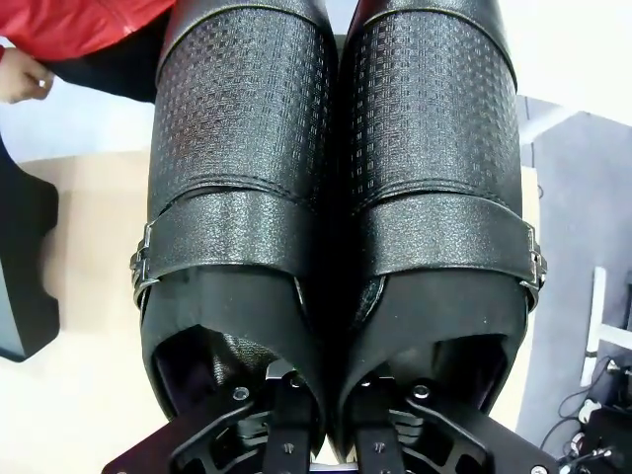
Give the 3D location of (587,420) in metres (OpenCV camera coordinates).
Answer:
(1.141, 0.741, 1.057)

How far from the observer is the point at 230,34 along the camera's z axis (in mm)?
118

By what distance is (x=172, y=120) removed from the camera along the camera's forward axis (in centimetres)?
12.3

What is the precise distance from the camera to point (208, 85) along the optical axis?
11.8 centimetres

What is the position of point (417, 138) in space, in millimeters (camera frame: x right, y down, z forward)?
(34, -36, 115)

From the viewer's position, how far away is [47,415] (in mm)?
312

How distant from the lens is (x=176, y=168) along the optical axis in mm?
120

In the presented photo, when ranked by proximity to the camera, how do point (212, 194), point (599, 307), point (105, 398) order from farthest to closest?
point (599, 307), point (105, 398), point (212, 194)

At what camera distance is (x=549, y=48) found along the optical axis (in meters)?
0.307

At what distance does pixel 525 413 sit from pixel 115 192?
58.48 inches

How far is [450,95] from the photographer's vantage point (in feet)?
0.374

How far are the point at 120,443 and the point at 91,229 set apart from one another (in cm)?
23.5

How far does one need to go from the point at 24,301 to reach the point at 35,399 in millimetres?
161

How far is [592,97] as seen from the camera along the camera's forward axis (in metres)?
0.303

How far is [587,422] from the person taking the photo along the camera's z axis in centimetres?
105.4

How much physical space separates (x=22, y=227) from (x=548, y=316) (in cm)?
146.9

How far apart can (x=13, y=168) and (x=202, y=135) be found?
274mm

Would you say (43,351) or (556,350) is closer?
(43,351)

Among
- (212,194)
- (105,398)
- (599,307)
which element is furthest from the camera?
(599,307)

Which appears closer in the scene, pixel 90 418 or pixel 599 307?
pixel 90 418

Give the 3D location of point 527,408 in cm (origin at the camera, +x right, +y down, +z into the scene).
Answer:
(82.6, 64.1, 112.1)

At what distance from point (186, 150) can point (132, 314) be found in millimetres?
252

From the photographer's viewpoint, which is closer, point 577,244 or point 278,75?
point 278,75
